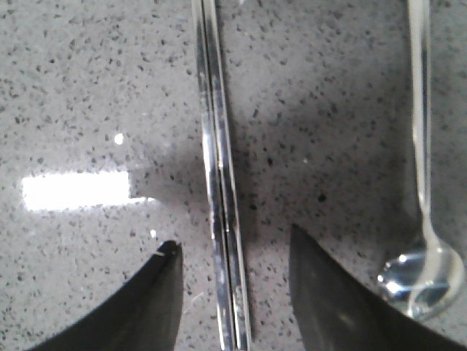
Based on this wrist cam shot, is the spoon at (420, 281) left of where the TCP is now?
no
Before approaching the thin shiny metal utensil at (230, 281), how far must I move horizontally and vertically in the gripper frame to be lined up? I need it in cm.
left 0.3cm / down 3.3cm
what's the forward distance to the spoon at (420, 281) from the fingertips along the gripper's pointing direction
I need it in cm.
3.0cm
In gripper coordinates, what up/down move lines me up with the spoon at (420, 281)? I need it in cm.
down 2.9cm
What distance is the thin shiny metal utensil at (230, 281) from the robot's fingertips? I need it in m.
0.048m
